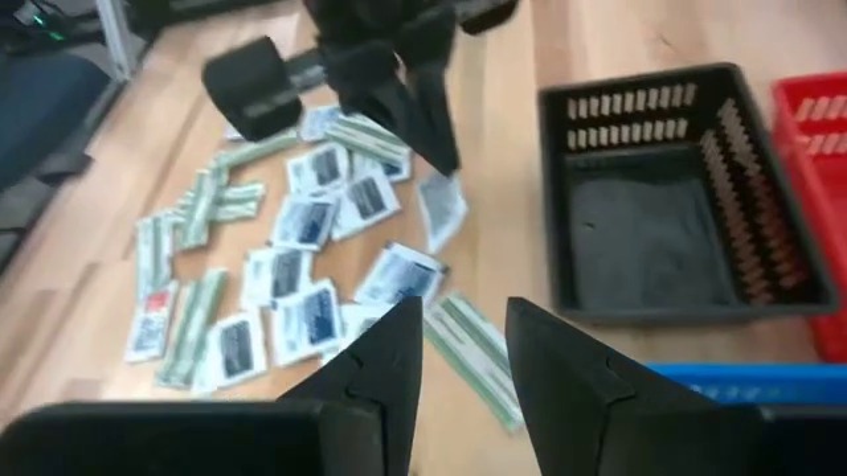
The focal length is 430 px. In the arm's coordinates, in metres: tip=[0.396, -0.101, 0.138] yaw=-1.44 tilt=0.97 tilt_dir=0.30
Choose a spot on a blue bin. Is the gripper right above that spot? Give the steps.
Blue bin: pixel (810, 384)
Going straight down, the gripper lands at: (508, 423)
Error right in the picture: about 0.117 m
Error up in the picture: about 0.000 m
Picture right, in the arm's axes = (cos(yaw), sin(yaw)) = (cos(-1.44), sin(-1.44)) = (0.130, -0.991)
Picture up, in the arm's axes = (-sin(yaw), cos(yaw)) = (0.991, 0.130)
Move = error right * picture right + error up * picture up = 0.117 * (0.130, -0.991) + 0.000 * (0.991, 0.130) = (0.015, -0.116) m
Target = tip + move = (0.396, -0.101) + (0.015, -0.116) = (0.411, -0.217) m
Distance to move = sqrt(0.015^2 + (-0.116)^2) = 0.117 m
Lined up (within 0.02 m)? 0.117 >= 0.02, so no
